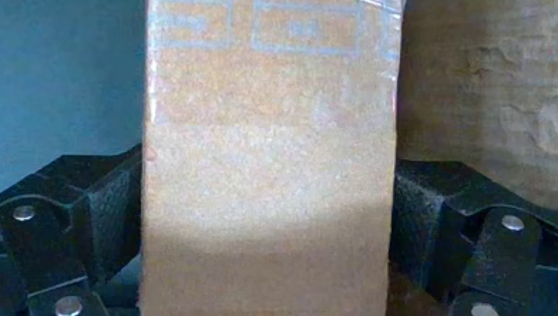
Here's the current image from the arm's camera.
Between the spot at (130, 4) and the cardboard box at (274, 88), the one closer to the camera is the cardboard box at (274, 88).
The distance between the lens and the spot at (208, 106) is five inches.
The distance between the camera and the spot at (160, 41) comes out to five inches.
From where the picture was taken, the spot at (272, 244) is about five inches away.
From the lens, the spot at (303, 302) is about five inches away.
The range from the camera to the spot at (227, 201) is five inches.
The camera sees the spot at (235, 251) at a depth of five inches.
